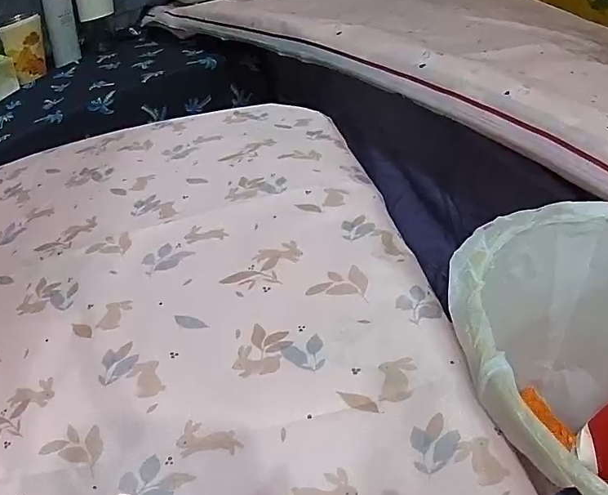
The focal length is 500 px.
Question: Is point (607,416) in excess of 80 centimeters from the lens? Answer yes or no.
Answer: No

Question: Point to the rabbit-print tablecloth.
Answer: (196,342)

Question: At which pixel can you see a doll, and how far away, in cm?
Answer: No doll in view

